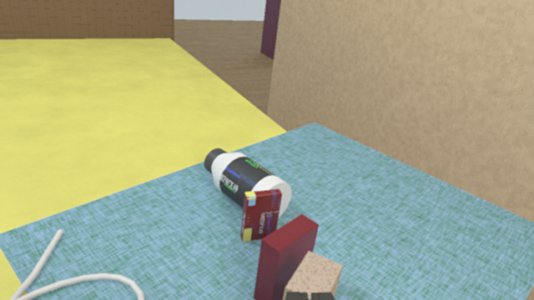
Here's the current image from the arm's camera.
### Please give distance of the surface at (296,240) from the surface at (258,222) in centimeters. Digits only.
8.1

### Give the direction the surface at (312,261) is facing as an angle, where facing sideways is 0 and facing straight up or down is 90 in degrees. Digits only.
90

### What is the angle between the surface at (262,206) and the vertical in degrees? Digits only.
0

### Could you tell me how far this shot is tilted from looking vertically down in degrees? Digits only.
62

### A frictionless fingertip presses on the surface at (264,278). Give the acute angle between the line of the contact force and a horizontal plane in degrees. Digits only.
0

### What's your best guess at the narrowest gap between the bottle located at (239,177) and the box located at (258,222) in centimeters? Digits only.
0.6

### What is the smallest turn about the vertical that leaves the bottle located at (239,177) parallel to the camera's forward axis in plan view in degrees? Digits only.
46

